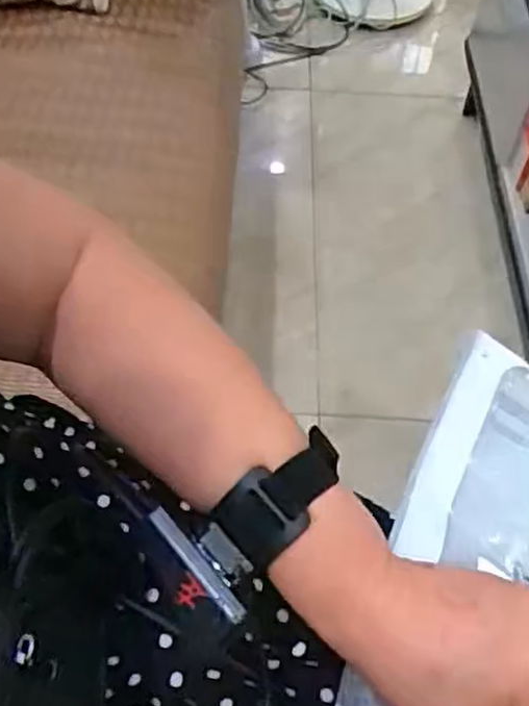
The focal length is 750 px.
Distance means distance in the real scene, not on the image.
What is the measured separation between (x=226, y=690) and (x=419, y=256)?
3.854ft

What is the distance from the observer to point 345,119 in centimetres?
156.4

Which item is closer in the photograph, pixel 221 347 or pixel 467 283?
pixel 221 347

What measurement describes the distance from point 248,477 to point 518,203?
38.07 inches

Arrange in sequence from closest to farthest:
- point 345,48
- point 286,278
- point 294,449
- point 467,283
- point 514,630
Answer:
point 514,630, point 294,449, point 286,278, point 467,283, point 345,48

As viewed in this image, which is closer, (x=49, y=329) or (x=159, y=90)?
(x=49, y=329)

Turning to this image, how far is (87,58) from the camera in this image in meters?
0.982

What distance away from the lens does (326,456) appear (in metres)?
0.374

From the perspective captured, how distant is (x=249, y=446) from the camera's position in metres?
0.350

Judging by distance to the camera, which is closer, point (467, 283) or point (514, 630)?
point (514, 630)

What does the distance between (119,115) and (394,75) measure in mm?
921

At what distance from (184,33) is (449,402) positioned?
0.720 m

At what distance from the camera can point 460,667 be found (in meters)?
0.316

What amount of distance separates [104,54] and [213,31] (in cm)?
15.1

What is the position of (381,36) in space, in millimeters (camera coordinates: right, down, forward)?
(274, -739, 1708)

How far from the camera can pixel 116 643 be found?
0.453 meters

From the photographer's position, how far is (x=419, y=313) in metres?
1.189

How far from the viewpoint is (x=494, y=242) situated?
4.818 ft

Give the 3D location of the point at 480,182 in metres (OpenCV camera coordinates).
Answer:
(0.436, -0.344, 1.498)

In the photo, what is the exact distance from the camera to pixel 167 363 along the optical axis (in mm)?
358

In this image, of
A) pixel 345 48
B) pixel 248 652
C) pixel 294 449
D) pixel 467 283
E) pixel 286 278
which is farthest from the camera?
pixel 345 48

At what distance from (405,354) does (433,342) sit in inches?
1.87

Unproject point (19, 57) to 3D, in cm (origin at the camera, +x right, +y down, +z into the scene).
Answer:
(-33.1, -39.9, 98.2)
